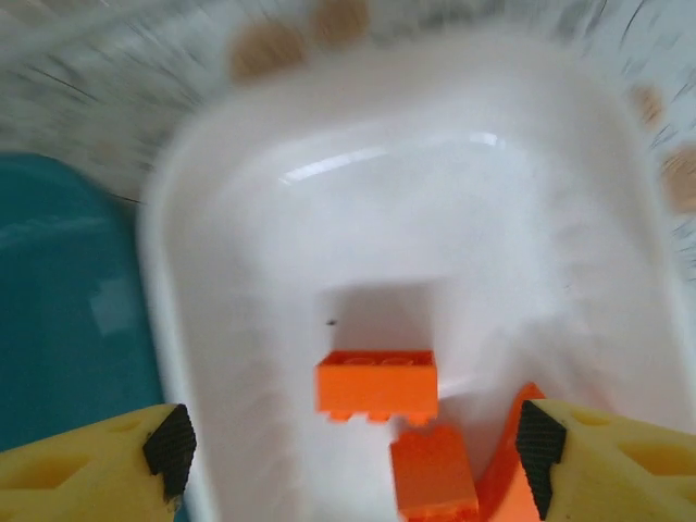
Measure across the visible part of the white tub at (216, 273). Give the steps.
Physical size ≈ 21.4 cm
Edges: (155, 338), (665, 214)
Size in the image = √((665 - 155)² + (338 - 214)²) = 525 px
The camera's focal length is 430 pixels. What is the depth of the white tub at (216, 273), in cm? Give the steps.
Depth = focal length × physical size / size in the image = 430 × 21.4 / 525 = 17.5 cm
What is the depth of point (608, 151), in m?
0.187
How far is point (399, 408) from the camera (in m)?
0.164
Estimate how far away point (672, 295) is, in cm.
18.4
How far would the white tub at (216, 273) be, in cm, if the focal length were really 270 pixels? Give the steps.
Depth = focal length × physical size / size in the image = 270 × 21.4 / 525 = 11.0 cm
